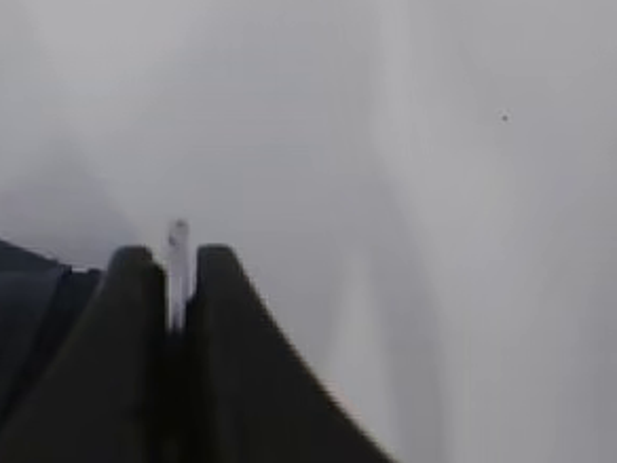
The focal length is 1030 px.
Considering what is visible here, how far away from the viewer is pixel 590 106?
308 millimetres

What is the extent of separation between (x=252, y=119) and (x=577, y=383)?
0.11m

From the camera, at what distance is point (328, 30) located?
31.1 centimetres

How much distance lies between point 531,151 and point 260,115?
7.8 centimetres

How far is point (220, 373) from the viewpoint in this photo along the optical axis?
0.09 meters

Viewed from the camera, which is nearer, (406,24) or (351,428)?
(351,428)

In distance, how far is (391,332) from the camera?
29.7cm

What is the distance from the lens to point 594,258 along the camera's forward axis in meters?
0.30

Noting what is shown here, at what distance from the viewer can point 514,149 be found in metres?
0.31

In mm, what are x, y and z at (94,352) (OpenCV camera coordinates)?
(-20, 11, 95)

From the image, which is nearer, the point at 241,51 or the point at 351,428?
the point at 351,428

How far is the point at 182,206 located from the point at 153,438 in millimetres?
210

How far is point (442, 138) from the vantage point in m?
0.31

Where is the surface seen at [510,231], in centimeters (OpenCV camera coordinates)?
(5.6, -0.1, 30.2)

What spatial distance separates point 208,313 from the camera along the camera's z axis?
0.10 metres

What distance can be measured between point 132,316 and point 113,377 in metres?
0.01

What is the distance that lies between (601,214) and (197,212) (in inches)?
4.43

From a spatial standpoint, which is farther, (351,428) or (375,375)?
(375,375)

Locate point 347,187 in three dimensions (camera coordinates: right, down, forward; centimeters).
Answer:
(1.1, -1.3, 30.3)

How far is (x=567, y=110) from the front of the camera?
0.31 meters

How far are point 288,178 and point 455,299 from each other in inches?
2.23
